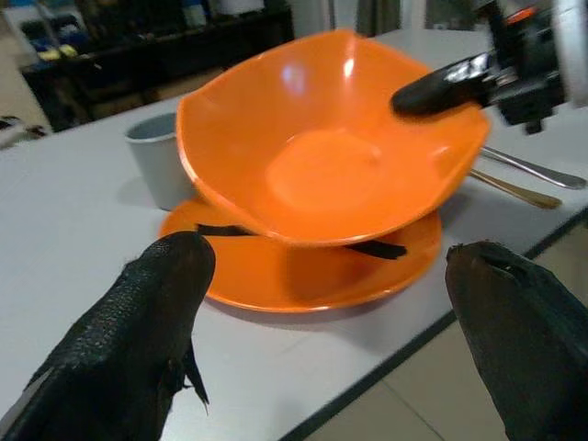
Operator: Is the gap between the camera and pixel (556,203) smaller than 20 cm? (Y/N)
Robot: N.
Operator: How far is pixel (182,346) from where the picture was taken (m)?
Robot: It's roughly 0.080 m from the lens.
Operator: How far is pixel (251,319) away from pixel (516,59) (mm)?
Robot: Roughly 222 mm.
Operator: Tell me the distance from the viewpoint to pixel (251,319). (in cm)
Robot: Looks like 25.1 cm.
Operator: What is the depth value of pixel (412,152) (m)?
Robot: 0.265 m or so.
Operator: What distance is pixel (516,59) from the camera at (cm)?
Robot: Its depth is about 20.8 cm.
